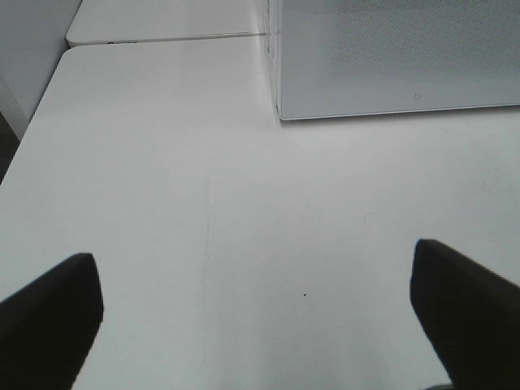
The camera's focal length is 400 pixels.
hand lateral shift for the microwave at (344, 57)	right: 10.3 centimetres
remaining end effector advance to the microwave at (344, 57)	37.4 centimetres
